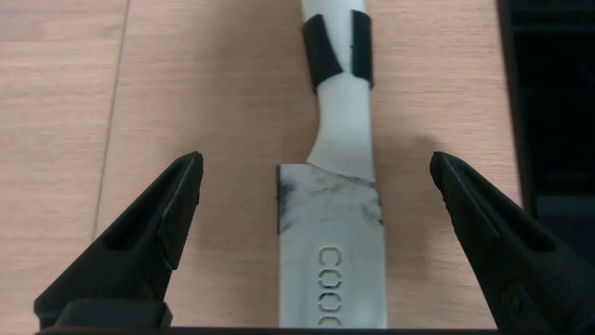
Input: Report the depth value at pixel column 567, row 38.
Output: 6.4 in
Input: If you measured straight from pixel column 535, row 286 to pixel column 384, row 194 with a ruler, what would you get?
Output: 3.4 in
Input: Which one is more distant from the lens: pixel column 142, row 207 or pixel column 535, row 286?
Output: pixel column 142, row 207
Input: Could you estimate how far pixel column 495, row 60 is from the camera?
Output: 6.6 in
